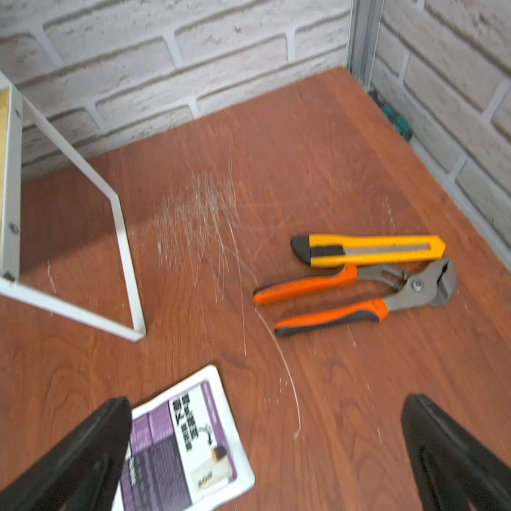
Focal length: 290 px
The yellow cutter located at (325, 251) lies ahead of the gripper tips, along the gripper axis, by 217 mm.
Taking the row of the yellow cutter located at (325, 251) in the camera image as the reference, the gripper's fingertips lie below it.
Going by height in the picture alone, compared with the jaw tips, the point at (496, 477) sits lower.
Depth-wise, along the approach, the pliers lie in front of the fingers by 183 mm.
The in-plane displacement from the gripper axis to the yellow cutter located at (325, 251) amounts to 60 mm right and 51 mm down.
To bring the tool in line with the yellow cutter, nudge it right.
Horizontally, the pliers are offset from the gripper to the right.
